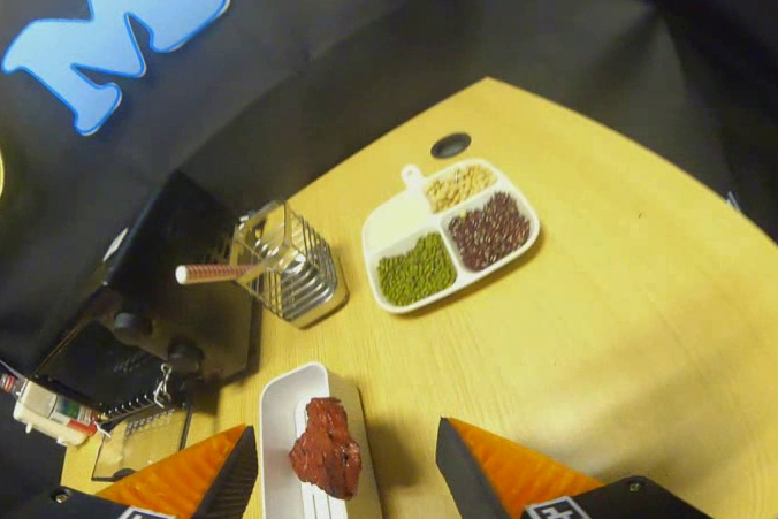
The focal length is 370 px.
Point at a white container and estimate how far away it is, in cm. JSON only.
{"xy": [306, 516], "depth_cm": 22.0}
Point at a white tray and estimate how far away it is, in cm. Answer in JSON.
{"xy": [404, 220], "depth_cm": 37.1}
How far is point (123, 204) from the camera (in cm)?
57.4
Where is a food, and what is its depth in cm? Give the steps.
Location: (413, 274)
Endpoints: (381, 288), (448, 254)
Size in the image = √((448 − 381)² + (288 − 254)²) = 75 px
Physical size ≈ 6.9 cm
Distance = focal length × physical size ÷ size in the image = 370 × 6.9 ÷ 75 = 34.0 cm
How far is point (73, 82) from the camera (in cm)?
41.3
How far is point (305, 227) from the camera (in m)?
0.39
